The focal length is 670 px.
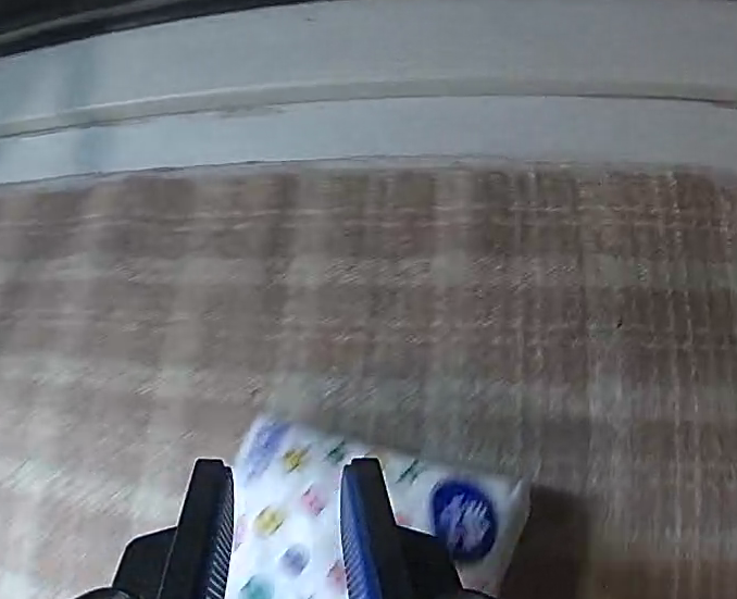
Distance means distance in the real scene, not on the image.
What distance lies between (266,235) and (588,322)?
11.0 cm

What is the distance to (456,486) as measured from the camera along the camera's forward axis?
0.518 ft

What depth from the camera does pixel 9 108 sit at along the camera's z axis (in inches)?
10.50

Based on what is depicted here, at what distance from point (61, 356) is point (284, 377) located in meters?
0.086

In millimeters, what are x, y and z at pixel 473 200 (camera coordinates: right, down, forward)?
(35, -32, 219)

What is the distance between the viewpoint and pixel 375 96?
23.7 centimetres

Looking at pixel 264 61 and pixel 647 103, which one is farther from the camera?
pixel 264 61

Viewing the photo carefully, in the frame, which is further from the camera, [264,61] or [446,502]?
[264,61]

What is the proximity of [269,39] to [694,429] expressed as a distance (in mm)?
200

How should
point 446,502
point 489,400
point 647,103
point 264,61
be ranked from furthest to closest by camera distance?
point 264,61 > point 647,103 > point 489,400 > point 446,502

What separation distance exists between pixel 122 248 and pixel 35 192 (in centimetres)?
6.1

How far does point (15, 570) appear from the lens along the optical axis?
193 mm

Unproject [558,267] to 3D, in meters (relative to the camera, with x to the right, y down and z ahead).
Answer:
(0.059, -0.010, 0.204)

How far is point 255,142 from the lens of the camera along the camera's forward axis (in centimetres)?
24.4

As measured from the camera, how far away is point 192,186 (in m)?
0.242

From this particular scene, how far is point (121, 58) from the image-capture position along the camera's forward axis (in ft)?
0.836

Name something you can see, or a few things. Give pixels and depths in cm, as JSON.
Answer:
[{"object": "white skirting", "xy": [499, 71], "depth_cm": 22.4}, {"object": "white soft tissue pack", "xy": [457, 514], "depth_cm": 15.4}]

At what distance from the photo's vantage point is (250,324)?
0.215 m
